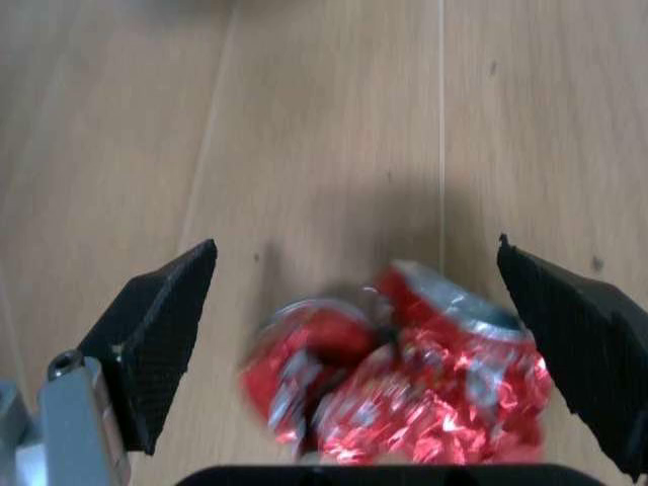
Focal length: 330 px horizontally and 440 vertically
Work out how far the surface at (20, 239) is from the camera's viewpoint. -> Roughly 23.5 cm from the viewpoint.
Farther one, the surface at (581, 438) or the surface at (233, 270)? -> That's the surface at (233, 270).
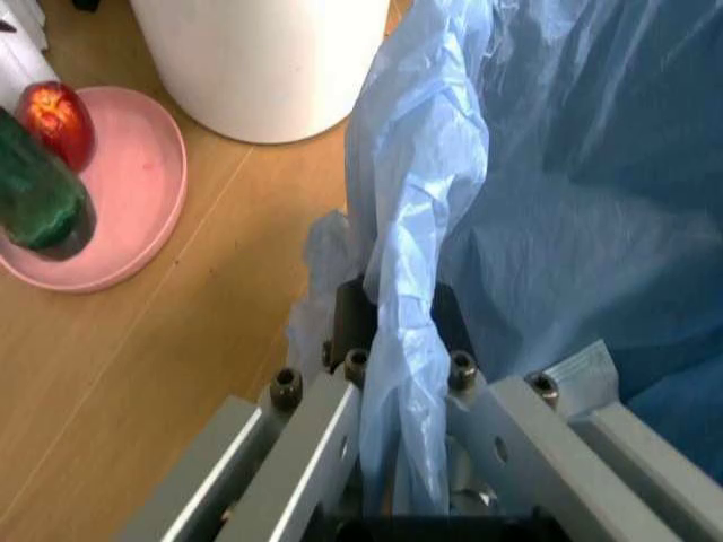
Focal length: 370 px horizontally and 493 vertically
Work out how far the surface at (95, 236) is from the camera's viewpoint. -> Roughly 42.3 cm from the viewpoint.
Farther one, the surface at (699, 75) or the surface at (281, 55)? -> That's the surface at (281, 55).
